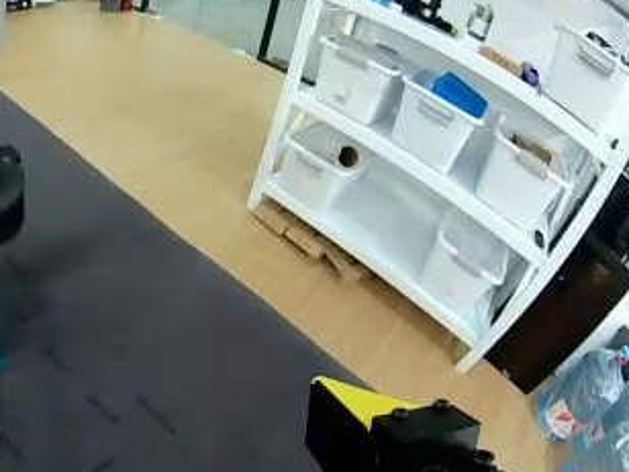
I'm trying to tell which is farther from the camera, point x=386, y=423 or point x=348, y=150. Answer in a sentence. Out of point x=386, y=423 and point x=348, y=150, the one further from the camera is point x=348, y=150.
I'm trying to tell which is farther from the camera, point x=382, y=189 or point x=489, y=278. Answer in a sentence. Out of point x=382, y=189 and point x=489, y=278, the one further from the camera is point x=382, y=189.
I'm trying to tell which is farther from the camera, point x=470, y=348 or point x=58, y=82. Answer in a sentence. Out of point x=470, y=348 and point x=58, y=82, the one further from the camera is point x=58, y=82.
Compute the depth of point x=158, y=131 in camera coordinates. Answer in a sentence. From the viewpoint of this photo, point x=158, y=131 is 2.07 metres away.
how far between point x=58, y=82 and point x=158, y=131
Answer in a sentence. Measured in 3D, the distance from point x=58, y=82 to point x=158, y=131 is 0.80 metres.
